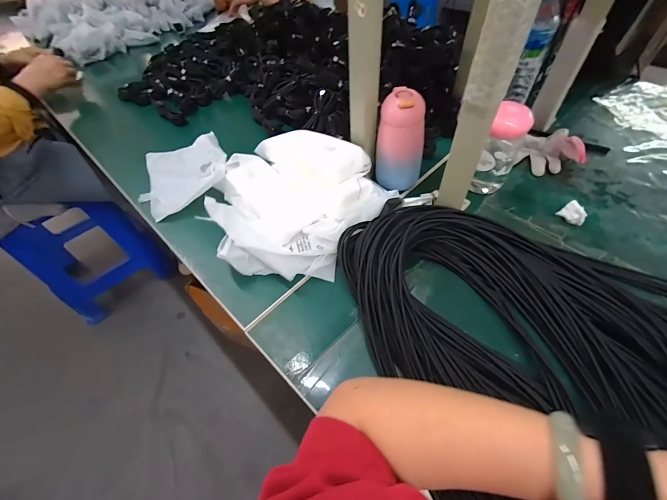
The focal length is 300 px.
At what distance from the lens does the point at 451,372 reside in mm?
319

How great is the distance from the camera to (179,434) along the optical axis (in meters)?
1.038

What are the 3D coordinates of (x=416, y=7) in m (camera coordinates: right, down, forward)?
(0.199, -0.584, 0.730)

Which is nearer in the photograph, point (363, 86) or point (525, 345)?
point (525, 345)

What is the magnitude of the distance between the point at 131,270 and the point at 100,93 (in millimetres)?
678

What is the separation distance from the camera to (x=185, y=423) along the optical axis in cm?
106.1

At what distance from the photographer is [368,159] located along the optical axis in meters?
0.480

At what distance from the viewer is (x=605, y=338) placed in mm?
345

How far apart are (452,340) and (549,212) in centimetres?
29.6

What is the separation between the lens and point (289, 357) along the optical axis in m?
0.381

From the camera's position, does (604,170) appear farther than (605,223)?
Yes

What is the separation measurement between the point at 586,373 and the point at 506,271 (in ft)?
0.437

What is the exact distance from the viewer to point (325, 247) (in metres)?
0.437

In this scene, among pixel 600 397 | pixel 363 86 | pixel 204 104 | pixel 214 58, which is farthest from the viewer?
pixel 214 58

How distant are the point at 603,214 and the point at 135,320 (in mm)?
1481

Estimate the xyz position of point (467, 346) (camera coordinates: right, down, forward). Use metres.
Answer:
(0.153, 0.110, 0.349)

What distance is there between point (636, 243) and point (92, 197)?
1.404 meters

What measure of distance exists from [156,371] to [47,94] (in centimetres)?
90.6

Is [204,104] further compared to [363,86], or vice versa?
[204,104]

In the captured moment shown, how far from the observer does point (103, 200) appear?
1.065 meters

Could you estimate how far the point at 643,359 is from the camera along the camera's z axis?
32.7cm

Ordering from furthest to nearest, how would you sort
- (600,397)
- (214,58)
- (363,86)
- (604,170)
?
(214,58) > (604,170) > (363,86) > (600,397)

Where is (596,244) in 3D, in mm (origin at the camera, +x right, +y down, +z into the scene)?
(386, -8, 447)
